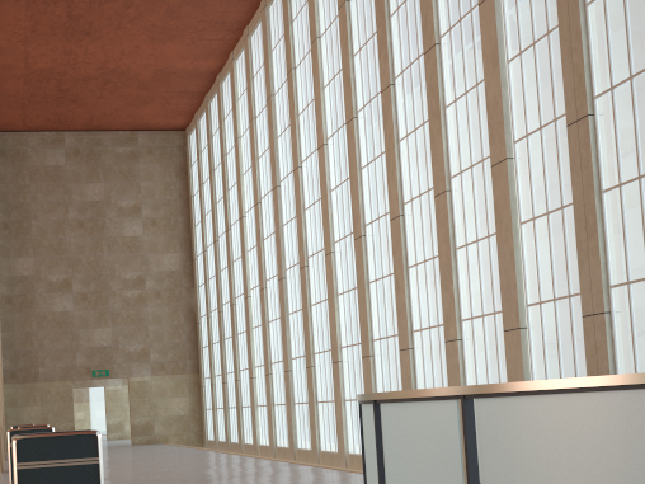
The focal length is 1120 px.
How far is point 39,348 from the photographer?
5939 cm

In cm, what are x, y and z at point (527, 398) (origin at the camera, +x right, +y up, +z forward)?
(174, -133, 957)

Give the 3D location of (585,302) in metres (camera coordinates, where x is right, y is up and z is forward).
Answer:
(4.72, -1.11, 20.42)

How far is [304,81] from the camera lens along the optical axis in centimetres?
3921

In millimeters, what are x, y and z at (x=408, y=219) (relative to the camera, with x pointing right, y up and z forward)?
(2222, 577, 29583)

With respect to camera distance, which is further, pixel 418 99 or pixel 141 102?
pixel 141 102

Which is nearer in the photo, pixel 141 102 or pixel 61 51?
pixel 61 51

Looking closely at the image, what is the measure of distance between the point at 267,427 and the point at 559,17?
2842 centimetres

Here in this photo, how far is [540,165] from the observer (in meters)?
22.4

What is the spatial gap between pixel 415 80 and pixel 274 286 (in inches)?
668

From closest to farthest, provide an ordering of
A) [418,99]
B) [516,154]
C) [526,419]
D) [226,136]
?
1. [526,419]
2. [516,154]
3. [418,99]
4. [226,136]

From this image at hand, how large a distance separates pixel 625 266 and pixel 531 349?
394 cm

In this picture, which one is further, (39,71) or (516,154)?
(39,71)

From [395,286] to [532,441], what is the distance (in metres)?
20.7

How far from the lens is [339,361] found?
3548 centimetres

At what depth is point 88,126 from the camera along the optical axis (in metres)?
60.9

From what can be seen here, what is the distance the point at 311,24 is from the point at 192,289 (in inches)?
1075

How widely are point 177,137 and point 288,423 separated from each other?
2543 cm

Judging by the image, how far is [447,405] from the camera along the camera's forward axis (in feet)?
35.0

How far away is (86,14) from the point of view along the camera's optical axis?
44322mm

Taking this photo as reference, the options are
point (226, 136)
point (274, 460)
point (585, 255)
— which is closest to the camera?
point (585, 255)

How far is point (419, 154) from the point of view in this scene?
94.1 feet

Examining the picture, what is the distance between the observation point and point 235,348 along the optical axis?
5149 cm
